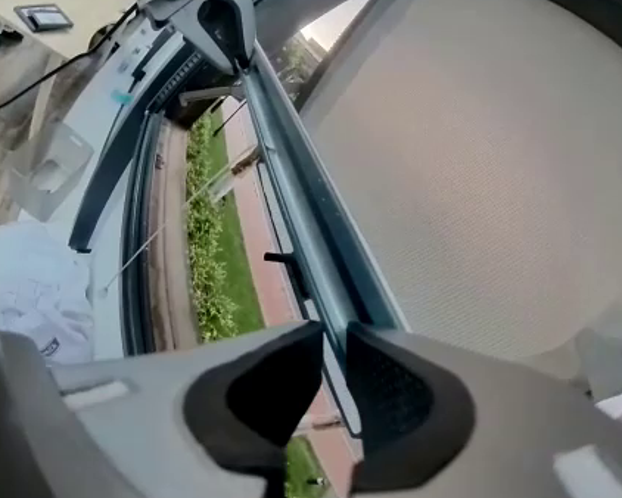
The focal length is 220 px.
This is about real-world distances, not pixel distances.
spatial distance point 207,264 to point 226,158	330.5 centimeters.
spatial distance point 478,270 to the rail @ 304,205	28.2 centimeters.
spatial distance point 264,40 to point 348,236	53.8 centimeters.
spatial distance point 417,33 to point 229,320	441.3 centimeters.
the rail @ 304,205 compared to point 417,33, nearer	The rail @ 304,205.
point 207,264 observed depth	418.4 centimeters.
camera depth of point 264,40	37.4 centimeters.
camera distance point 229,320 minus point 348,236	384.7 centimeters.
